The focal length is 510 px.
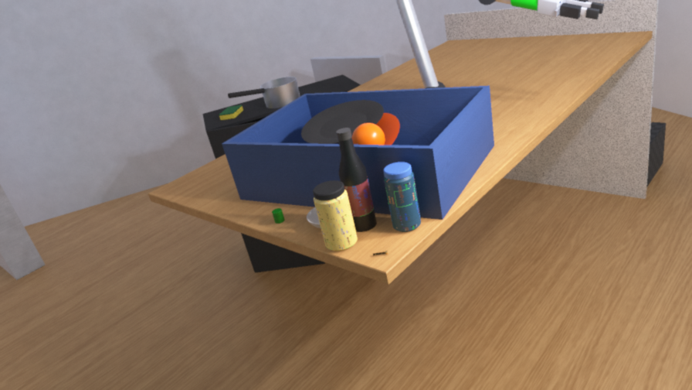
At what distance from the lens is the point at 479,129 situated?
50.83 inches

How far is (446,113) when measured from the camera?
4.655 ft

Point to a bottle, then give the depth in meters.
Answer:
(355, 183), 1.087 meters

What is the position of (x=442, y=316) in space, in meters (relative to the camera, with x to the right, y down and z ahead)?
(0.379, 0.472, 1.997)

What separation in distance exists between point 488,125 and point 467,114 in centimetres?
16.9

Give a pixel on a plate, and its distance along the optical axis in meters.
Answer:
(340, 119), 1.456 meters

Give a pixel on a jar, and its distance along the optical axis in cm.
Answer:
[401,196], 105.7 cm

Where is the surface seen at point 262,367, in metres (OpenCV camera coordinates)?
(-0.316, 0.657, 1.946)

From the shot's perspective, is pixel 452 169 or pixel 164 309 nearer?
pixel 452 169

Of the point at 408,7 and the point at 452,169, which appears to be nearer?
the point at 452,169

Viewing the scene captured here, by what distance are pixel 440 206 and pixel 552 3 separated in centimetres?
63.1

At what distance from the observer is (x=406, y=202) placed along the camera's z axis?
3.489 feet

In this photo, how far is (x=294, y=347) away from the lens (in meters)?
2.009

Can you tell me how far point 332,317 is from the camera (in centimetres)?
212.4

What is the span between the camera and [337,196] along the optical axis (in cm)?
103.3

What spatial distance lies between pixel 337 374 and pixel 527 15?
5.947 feet

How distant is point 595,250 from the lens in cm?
216.4

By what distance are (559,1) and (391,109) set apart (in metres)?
0.516

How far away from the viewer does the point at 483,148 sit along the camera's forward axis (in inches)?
52.31

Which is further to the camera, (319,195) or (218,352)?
(218,352)
